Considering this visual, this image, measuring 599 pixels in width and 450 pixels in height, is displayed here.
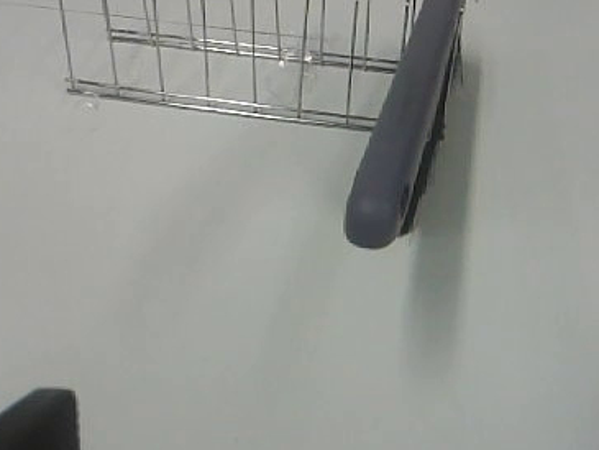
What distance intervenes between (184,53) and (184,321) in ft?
0.940

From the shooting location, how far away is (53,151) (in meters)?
0.607

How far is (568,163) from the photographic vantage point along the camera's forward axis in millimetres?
604

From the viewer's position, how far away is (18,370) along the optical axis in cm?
47.4

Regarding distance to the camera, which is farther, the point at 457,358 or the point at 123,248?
the point at 123,248

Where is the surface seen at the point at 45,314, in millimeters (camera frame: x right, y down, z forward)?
(-152, 54, 502)

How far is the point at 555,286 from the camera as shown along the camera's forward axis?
0.518 m

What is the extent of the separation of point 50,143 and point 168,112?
9.0 centimetres

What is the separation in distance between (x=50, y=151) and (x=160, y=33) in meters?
0.170

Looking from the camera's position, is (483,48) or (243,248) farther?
(483,48)

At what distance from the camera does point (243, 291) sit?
515mm

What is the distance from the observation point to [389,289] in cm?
51.6

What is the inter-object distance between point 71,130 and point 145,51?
0.113 meters

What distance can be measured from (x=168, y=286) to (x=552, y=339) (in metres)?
0.238

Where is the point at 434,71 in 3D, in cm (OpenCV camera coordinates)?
(8.4, -9.6, 51.2)

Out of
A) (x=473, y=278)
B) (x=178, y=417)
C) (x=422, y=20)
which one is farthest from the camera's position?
(x=422, y=20)

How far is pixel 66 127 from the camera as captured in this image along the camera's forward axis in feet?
2.056

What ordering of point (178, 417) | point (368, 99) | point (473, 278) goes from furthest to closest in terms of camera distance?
point (368, 99) > point (473, 278) > point (178, 417)

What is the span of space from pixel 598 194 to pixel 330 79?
234 mm

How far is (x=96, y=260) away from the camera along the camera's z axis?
0.533 metres

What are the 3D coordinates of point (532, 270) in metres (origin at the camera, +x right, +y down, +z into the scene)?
(0.152, 0.029, 0.527)

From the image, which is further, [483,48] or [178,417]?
[483,48]

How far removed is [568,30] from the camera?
0.730 metres
